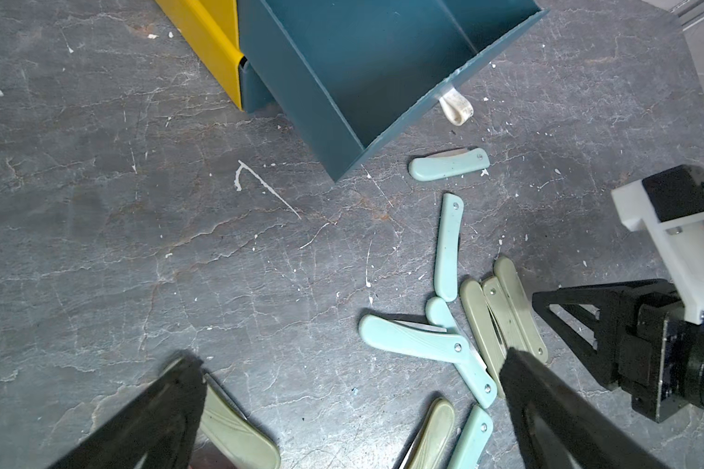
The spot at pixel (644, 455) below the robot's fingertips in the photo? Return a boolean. true
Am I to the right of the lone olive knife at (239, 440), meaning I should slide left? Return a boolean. true
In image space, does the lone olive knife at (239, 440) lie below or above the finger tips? below
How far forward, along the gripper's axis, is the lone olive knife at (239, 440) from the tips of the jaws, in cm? 5.7 cm
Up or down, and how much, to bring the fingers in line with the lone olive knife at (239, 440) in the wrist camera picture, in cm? down: 14.3 cm
